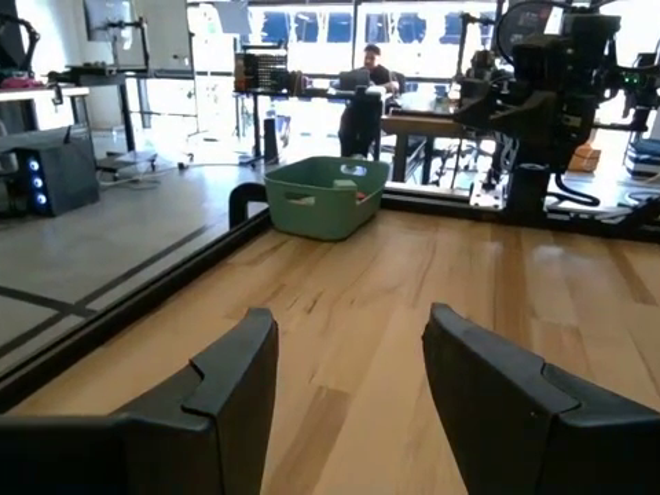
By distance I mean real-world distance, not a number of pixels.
range the spot at pixel (x=252, y=74) to the spot at pixel (x=59, y=213): 1.68 m
the spot at pixel (x=310, y=327) depth from viewpoint: 0.39 m
the spot at pixel (x=492, y=285) ↔ the spot at pixel (x=340, y=268) distance: 0.17 m
the spot at pixel (x=59, y=213) depth from viewpoint: 2.70 m
the spot at pixel (x=33, y=195) distance from lens: 2.63 m
the spot at pixel (x=340, y=268) distance from viewpoint: 0.52 m
the spot at pixel (x=28, y=201) camera range: 2.66 m
